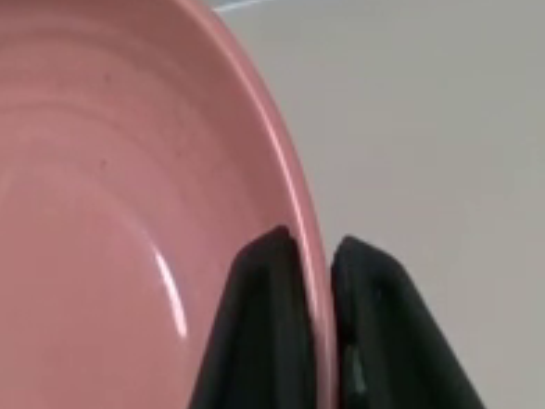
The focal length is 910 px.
Q: i need the depth for point (368, 154)
Use meters. No need to be exact.
A: ~0.57 m.
Q: Of the two, point (159, 274) and point (449, 182), which is closest to the camera?
A: Point (159, 274).
Q: i need the depth for point (485, 249)
Use meters. No need to be exact.
A: ~0.47 m.
Q: How far does point (84, 293) lie from the point of view of this shot (meters)? No need to be exact.
A: ~0.16 m.
